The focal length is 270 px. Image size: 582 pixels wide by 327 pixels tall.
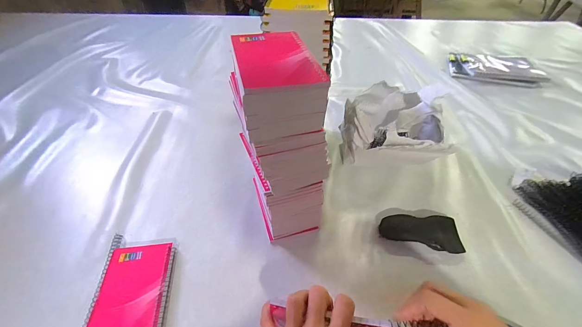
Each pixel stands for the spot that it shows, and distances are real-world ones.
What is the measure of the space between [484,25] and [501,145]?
32.95 inches

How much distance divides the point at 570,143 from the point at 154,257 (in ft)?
2.715

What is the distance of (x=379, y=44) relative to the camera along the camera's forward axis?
3.106ft

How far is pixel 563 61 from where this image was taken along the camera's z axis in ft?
3.025

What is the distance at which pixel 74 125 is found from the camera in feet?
1.982

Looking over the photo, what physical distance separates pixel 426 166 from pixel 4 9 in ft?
5.716

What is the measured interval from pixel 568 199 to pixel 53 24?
1578 mm

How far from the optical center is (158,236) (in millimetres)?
424

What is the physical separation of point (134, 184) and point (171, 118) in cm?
19.6

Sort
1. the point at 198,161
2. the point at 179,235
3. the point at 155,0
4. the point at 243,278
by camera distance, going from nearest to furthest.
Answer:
the point at 243,278, the point at 179,235, the point at 198,161, the point at 155,0

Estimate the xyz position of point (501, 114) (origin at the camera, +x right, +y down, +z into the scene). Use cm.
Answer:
(51.4, -12.0, 65.8)

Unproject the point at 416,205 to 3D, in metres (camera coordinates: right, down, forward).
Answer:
(0.219, 0.074, 0.470)

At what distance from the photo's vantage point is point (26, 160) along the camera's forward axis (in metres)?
0.526

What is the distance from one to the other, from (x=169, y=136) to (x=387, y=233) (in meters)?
0.480

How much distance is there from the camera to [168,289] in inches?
14.21

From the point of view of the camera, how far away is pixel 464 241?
0.416m

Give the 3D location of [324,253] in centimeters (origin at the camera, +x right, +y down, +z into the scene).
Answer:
(5.0, 13.5, 40.5)

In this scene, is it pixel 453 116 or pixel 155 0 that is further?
pixel 155 0

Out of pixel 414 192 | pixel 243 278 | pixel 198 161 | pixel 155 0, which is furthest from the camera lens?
pixel 155 0

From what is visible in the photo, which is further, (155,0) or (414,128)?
(155,0)

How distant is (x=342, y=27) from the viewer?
3.414 ft

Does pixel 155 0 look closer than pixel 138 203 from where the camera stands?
No

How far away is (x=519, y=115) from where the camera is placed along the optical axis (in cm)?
65.2
